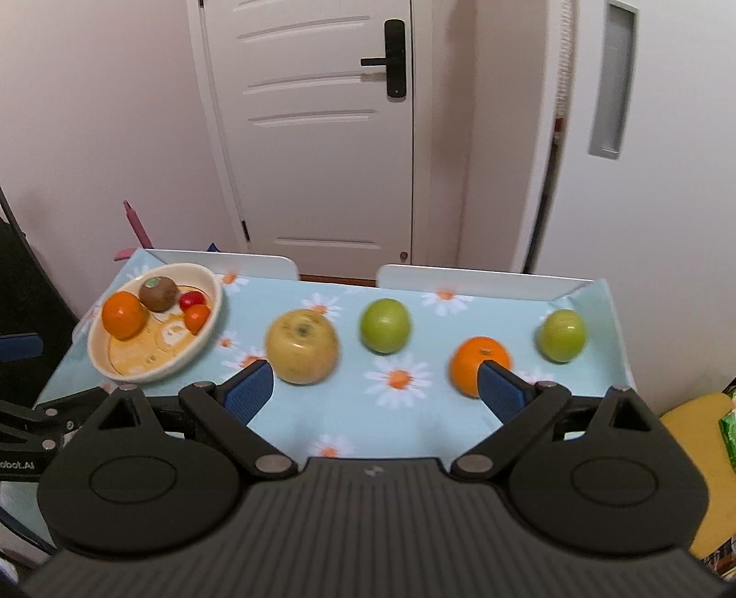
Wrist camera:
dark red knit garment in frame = no
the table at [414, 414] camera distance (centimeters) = 29.4
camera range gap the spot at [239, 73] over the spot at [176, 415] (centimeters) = 95.6
